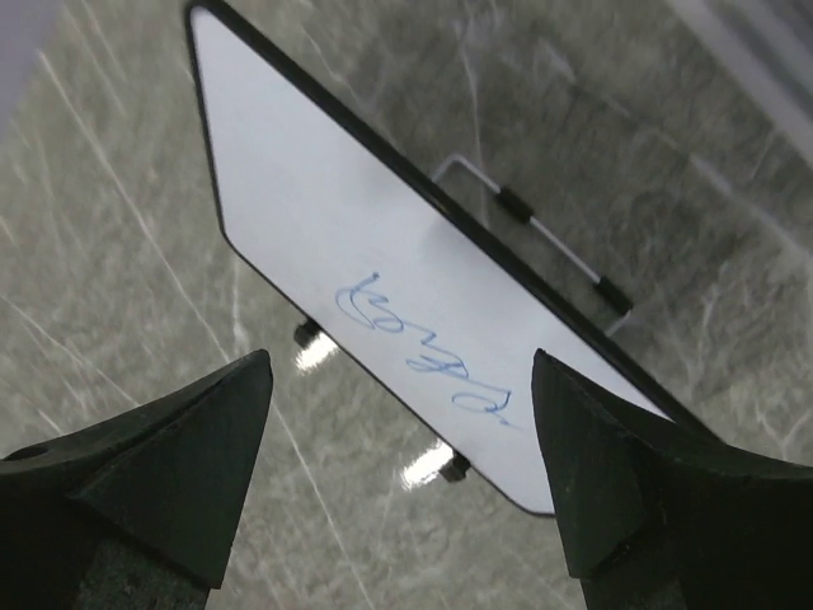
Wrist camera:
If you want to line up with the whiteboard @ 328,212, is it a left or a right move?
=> left
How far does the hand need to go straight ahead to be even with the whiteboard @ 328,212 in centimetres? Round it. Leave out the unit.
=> 10
